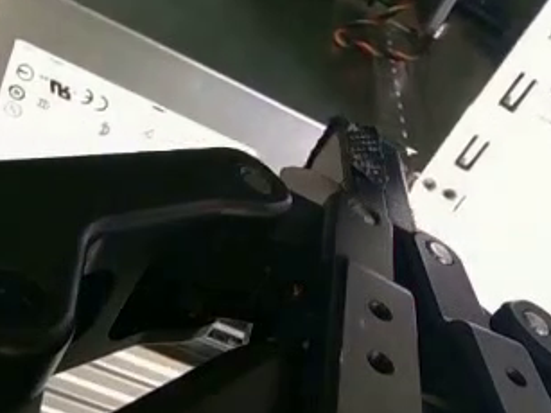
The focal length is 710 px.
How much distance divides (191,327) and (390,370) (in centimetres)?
3.4

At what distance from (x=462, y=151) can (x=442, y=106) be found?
0.026m

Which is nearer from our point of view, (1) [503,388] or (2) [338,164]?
(1) [503,388]

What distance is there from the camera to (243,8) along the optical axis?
0.268 meters

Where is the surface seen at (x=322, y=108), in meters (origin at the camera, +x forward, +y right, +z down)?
(0.228, 0.015, -0.032)

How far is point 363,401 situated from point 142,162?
0.047 metres

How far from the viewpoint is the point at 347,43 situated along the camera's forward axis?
0.936 feet

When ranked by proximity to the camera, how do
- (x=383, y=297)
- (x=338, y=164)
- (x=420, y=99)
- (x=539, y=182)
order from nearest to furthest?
1. (x=383, y=297)
2. (x=338, y=164)
3. (x=420, y=99)
4. (x=539, y=182)

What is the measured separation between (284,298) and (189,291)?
0.55 inches

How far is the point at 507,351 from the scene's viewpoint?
9.4 cm

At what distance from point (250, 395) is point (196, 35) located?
16.8 cm

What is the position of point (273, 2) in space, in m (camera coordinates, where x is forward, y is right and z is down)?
(0.292, 0.000, -0.084)

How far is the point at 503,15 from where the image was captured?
197mm

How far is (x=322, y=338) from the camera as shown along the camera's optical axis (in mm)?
85

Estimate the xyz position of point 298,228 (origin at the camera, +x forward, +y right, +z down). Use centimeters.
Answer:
(11.4, 0.4, 0.4)

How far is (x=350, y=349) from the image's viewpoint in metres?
0.081

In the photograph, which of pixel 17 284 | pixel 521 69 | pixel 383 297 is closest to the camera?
pixel 17 284

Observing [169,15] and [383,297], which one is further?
[169,15]

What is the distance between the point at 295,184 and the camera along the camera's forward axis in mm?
127

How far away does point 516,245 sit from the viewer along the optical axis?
423mm

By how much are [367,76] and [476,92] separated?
8.0cm

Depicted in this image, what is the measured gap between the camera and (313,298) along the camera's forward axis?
97mm

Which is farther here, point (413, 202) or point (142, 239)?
point (413, 202)
